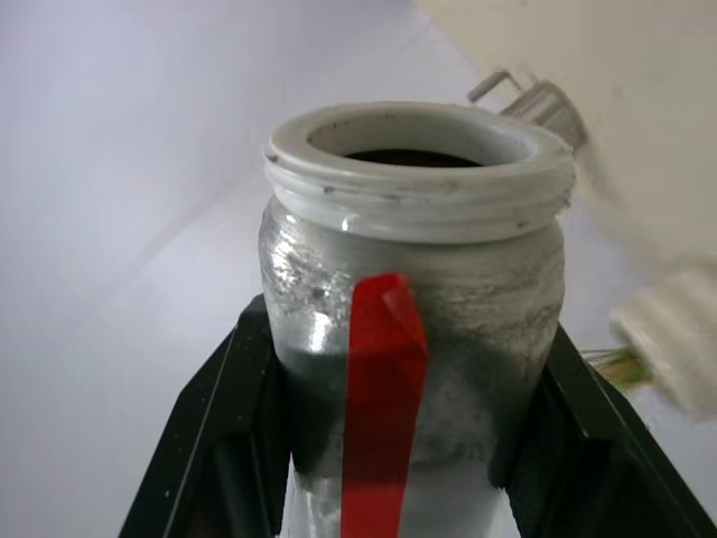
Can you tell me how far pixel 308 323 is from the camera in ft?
0.199

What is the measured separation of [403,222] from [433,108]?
0.027 meters

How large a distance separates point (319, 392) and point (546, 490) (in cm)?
3.7

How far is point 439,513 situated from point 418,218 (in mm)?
50

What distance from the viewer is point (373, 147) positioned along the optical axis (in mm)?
71

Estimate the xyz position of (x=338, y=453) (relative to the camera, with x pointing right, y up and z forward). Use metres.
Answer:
(-0.003, -0.028, 0.067)

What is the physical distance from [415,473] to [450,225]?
0.122ft

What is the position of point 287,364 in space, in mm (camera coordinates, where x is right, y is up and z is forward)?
(-11, -14, 66)

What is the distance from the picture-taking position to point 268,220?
0.066 meters

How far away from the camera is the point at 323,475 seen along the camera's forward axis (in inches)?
2.83

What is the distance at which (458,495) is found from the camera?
2.77 inches

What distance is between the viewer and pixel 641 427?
61 mm

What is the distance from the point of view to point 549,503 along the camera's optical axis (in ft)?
0.213

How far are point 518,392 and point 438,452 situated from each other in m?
0.014

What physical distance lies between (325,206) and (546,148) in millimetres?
33

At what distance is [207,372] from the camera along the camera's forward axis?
0.067 m

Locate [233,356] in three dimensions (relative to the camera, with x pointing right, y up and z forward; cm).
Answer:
(-1.9, -1.3, 6.9)

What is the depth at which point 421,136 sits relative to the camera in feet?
0.234
